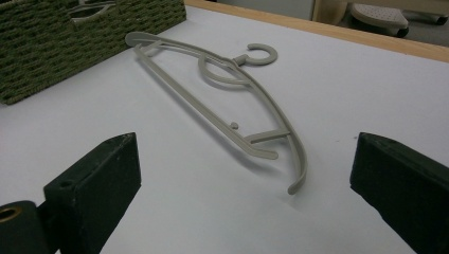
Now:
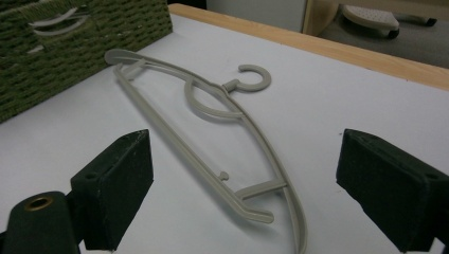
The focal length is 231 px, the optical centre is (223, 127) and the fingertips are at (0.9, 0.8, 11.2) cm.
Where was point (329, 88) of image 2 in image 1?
[332, 62]
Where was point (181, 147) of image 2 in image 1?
[196, 107]
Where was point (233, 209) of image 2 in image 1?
[242, 152]
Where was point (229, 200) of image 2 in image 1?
[239, 142]
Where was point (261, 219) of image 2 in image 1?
[266, 156]
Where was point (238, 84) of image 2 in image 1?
[247, 58]
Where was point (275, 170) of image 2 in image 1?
[280, 122]
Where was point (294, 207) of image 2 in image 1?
[296, 148]
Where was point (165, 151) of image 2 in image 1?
[181, 112]
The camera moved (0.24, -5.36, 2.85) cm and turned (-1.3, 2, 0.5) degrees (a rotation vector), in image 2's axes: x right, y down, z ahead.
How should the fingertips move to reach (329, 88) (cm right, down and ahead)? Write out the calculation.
Match in image 1: (332, 62)
Lens distortion: small
Corrected for the turn = (332, 62) rotated by (1.3, -2, -0.5) degrees = (322, 56)
Parallax in y = 56 - 88 = -32 px
Pixels from centre = 56 - 127 = -71 px
Depth = (focal length × move down - pixels from centre × move ahead) / parallax = (231 × (-5.36) - (-71) × 2.85) / (-32) = (-1238.16 - (-202.35)) / (-32) = -1035.81 / (-32) = 32.4 cm
Right of the camera ≈ 15.1 cm
Down from the camera ≈ -5.6 cm
Offset = (right, down, depth) - fingertips = (15.1, -5.6, 32.4) - (0.9, 0.8, 11.2) = (14.2, -6.4, 21.2) cm
Is that point where the fingertips would close? no
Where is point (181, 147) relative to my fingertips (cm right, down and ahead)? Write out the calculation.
Match in image 1: (196, 107)
Lens distortion: small
Corrected for the turn = (196, 107) rotated by (1.3, -2, -0.5) degrees = (188, 102)
Parallax in y = 102 - 147 = -45 px
Pixels from centre = 102 - 127 = -25 px
Depth = (focal length × move down - pixels from centre × move ahead) / parallax = (231 × (-5.36) - (-25) × 2.85) / (-45) = (-1238.16 - (-71.25)) / (-45) = -1166.91 / (-45) = 25.9 cm
Right of the camera = (x - centre x) × depth / focal length = (181 - 223) × 25.9 / 231 = -4.7 cm
Down from the camera = (y - centre y) × depth / focal length = (147 - 127) × 25.9 / 231 = 2.2 cm
Offset = (right, down, depth) - fingertips = (-4.7, 2.2, 25.9) - (0.9, 0.8, 11.2) = (-5.6, 1.4, 14.7) cm
Is that point where the fingertips would close? no
